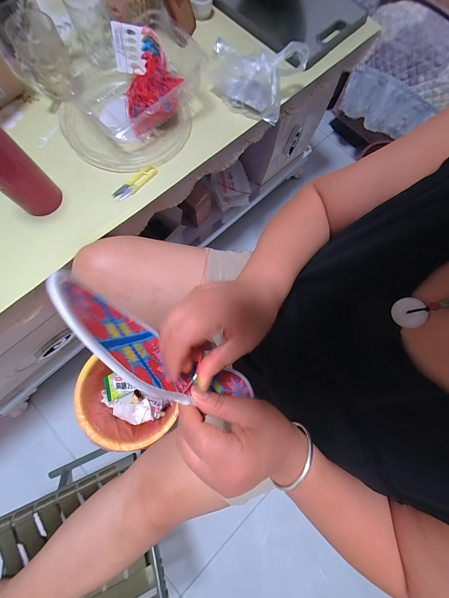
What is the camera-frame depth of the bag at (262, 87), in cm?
46.4
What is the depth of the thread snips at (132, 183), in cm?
43.4
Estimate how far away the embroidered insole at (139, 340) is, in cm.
21.9
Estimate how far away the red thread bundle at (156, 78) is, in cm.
43.9
